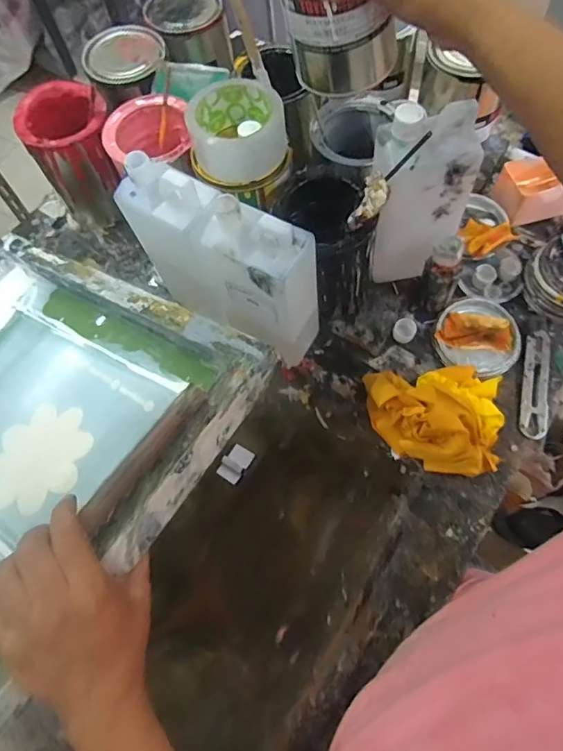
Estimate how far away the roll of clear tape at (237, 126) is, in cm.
50.5
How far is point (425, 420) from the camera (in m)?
0.49
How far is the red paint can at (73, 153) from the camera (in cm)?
64.5
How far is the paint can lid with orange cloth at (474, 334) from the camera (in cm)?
59.5
